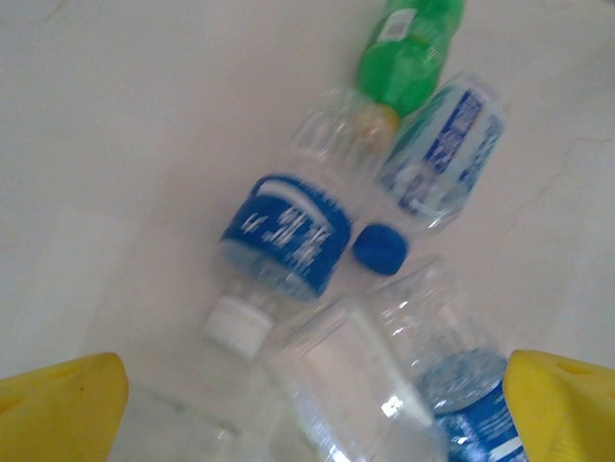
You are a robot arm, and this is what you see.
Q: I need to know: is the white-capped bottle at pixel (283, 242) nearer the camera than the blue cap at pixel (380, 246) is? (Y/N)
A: Y.
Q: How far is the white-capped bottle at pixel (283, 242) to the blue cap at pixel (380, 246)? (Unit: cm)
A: 7.0 centimetres.
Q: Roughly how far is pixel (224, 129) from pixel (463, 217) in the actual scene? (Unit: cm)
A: 19.6 centimetres.
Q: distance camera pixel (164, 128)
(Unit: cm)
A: 24.1 centimetres.
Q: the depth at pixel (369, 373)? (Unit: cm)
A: 19.9 centimetres.
